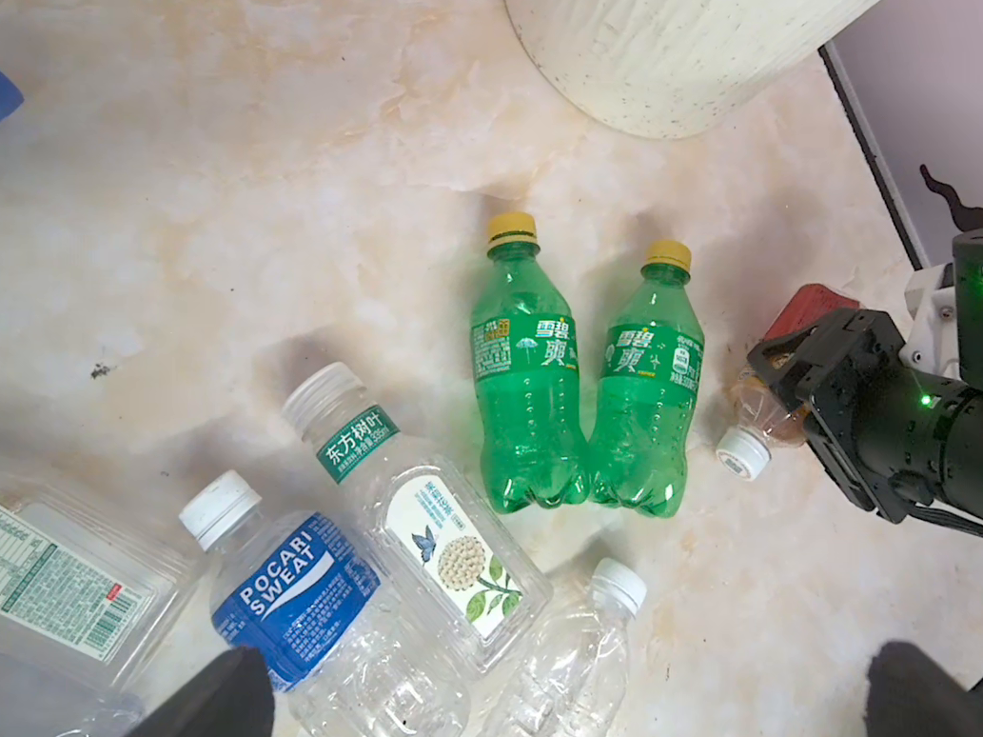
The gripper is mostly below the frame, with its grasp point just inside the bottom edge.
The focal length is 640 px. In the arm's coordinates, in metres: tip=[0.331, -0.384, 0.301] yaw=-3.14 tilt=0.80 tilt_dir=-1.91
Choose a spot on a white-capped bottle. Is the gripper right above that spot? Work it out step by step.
White-capped bottle: pixel (302, 601)
Where the gripper would land: (398, 569)
Error right in the image: about -0.042 m
Error up in the image: about -0.011 m
Image right, in the arm's axes = (cos(yaw), sin(yaw)) = (cos(-3.14), sin(-3.14)) = (-1.000, -0.002)
Image up, in the arm's axes = (-sin(yaw), cos(yaw)) = (0.002, -1.000)
Move = error right * image right + error up * image up = -0.042 * (-1.000, -0.002) + (-0.011) * (0.002, -1.000) = (0.042, 0.011) m
Goal = tip + move = (0.331, -0.384) + (0.042, 0.011) = (0.373, -0.373) m
Distance to move = sqrt(0.042^2 + 0.011^2) = 0.043 m
Lined up (within 0.02 m)? 0.043 >= 0.02, so no
